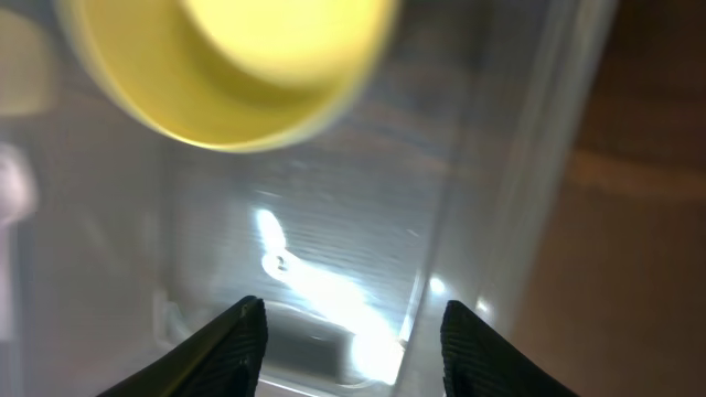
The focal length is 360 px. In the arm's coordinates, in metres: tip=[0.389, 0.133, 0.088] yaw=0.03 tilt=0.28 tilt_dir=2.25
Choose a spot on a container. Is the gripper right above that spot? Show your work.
Container: at (361, 225)
Spot straight below the gripper: (382, 227)
Error right in the image ~ -0.011 m
Error up in the image ~ 0.000 m
Image right, in the arm's axes = (cos(yaw), sin(yaw)) = (cos(0.03), sin(0.03)) = (1.000, 0.030)
Image up, in the arm's axes = (-sin(yaw), cos(yaw)) = (-0.030, 1.000)
Move = error right * image right + error up * image up = -0.011 * (1.000, 0.030) + 0.000 * (-0.030, 1.000) = (-0.011, 0.000) m
New position = tip + move = (0.389, 0.133) + (-0.011, 0.000) = (0.378, 0.133) m
Distance to move = sqrt((-0.011)**2 + 0.000**2) = 0.011 m
Lined up (within 0.02 m)? 0.011 < 0.02, so yes
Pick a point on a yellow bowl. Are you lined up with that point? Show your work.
Yellow bowl: at (138, 39)
Spot straight below the gripper: (382, 227)
Error right in the image ~ -0.090 m
Error up in the image ~ 0.085 m
Image right, in the arm's axes = (cos(yaw), sin(yaw)) = (cos(0.03), sin(0.03)) = (1.000, 0.030)
Image up, in the arm's axes = (-sin(yaw), cos(yaw)) = (-0.030, 1.000)
Move = error right * image right + error up * image up = -0.090 * (1.000, 0.030) + 0.085 * (-0.030, 1.000) = (-0.093, 0.082) m
New position = tip + move = (0.389, 0.133) + (-0.093, 0.082) = (0.296, 0.215) m
Distance to move = sqrt((-0.093)**2 + 0.082**2) = 0.124 m
Lined up (within 0.02 m)? 0.124 >= 0.02, so no
